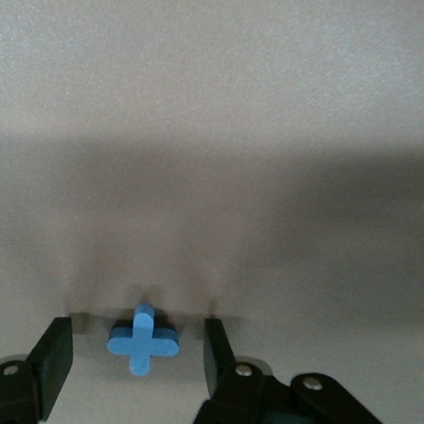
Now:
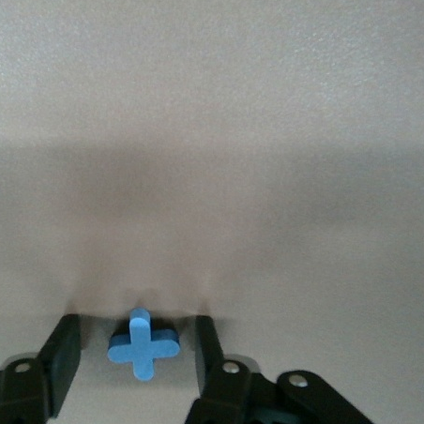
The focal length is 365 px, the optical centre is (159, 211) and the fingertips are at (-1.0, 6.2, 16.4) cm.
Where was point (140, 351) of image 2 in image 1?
[139, 347]
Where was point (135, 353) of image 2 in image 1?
[134, 347]
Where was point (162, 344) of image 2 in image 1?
[162, 343]
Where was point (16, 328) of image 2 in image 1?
[15, 323]
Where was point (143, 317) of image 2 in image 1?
[147, 313]
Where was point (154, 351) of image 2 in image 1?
[153, 348]
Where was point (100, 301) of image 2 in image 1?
[101, 296]
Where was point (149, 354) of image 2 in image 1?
[148, 350]
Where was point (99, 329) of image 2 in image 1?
[100, 321]
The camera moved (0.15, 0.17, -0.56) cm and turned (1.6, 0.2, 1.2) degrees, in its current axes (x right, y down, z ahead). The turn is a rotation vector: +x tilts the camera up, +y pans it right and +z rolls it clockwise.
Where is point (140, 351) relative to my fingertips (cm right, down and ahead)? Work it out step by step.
In image 1: (139, 347)
Lens distortion: small
Corrected for the turn = (139, 347) rotated by (-1.6, -0.2, -1.2) degrees = (140, 359)
Parallax in y = 359 − 351 = 8 px, too small to triangulate
Estimated depth ≈ 14.6 cm
Right of the camera = (x − centre x) × depth / focal length = (140 − 159) × 14.6 / 365 = -0.8 cm
Down from the camera = (y − centre y) × depth / focal length = (351 − 211) × 14.6 / 365 = 5.6 cm
Offset = (right, down, depth) − fingertips = (-0.8, 5.6, 14.6) − (-1.0, 6.2, 16.4) = (0.2, -0.6, -1.8) cm
Between the fingers? yes
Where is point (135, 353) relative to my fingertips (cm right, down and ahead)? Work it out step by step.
In image 1: (134, 347)
Lens distortion: small
Corrected for the turn = (134, 347) rotated by (-1.6, -0.2, -1.2) degrees = (135, 359)
Parallax in y = 359 − 353 = 6 px, too small to triangulate
Estimated depth ≈ 14.6 cm
Right of the camera = (x − centre x) × depth / focal length = (135 − 159) × 14.6 / 365 = -1.0 cm
Down from the camera = (y − centre y) × depth / focal length = (353 − 211) × 14.6 / 365 = 5.7 cm
Offset = (right, down, depth) − fingertips = (-1.0, 5.7, 14.6) − (-1.0, 6.2, 16.4) = (0.0, -0.5, -1.8) cm
Between the fingers? yes
